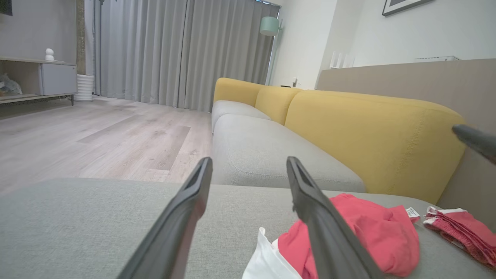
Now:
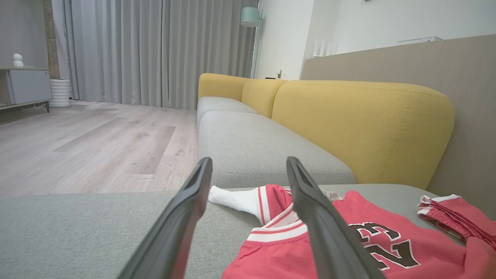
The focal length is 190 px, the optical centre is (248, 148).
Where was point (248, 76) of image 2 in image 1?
[264, 82]
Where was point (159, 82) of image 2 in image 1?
[177, 83]
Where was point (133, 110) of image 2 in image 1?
[151, 108]
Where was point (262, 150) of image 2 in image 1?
[276, 155]
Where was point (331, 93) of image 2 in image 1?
[346, 104]
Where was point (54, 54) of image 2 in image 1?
[82, 51]
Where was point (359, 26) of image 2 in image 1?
[377, 41]
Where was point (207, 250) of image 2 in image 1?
[232, 233]
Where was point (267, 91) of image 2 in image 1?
[282, 98]
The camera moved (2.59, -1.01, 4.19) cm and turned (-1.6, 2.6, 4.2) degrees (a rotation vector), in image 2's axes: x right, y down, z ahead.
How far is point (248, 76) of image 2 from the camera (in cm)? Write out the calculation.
Same point in image 1: (264, 82)
Lens distortion: small
Without the rotation = (264, 82) rotated by (1.6, -2.6, -4.2) degrees = (250, 75)
Parallax in x = 250 - 248 = 2 px, too small to triangulate
Depth ~ 349.9 cm
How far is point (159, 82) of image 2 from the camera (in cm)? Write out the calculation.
Same point in image 1: (177, 83)
Lens distortion: small
Without the rotation = (177, 83) rotated by (1.6, -2.6, -4.2) degrees = (161, 82)
Parallax in x = 161 - 159 = 2 px, too small to triangulate
Depth ~ 315.4 cm
